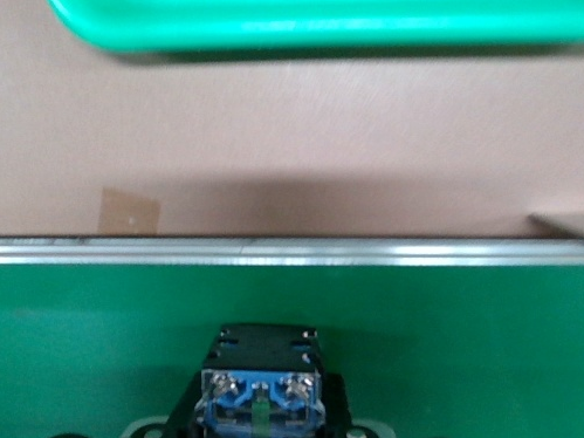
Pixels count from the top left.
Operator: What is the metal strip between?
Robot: The metal strip runs between the green surface and the brownish surface.
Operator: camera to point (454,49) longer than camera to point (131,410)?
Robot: yes
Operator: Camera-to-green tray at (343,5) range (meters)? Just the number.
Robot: 0.187
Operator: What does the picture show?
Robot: A black and blue gripper part sits at the bottom over a green surface, with a shiny metal strip across the middle and a bright green, round-cornered object on a brownish surface at the top.
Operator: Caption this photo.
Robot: A robot's wrist view of a green surface, a metal strip and a brownish area with a bright green object.
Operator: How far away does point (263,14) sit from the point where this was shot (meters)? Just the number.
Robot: 0.182
